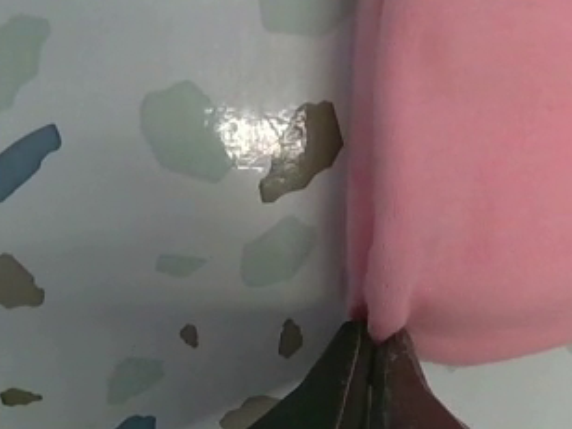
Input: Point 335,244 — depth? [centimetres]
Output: 14.1 cm.
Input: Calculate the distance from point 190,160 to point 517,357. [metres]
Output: 0.092 m.
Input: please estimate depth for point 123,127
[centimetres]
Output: 12.0 cm.
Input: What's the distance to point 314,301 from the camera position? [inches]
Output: 5.7 in.
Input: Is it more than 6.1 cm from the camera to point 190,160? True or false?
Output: True.
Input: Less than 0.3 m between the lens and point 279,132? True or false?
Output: True.
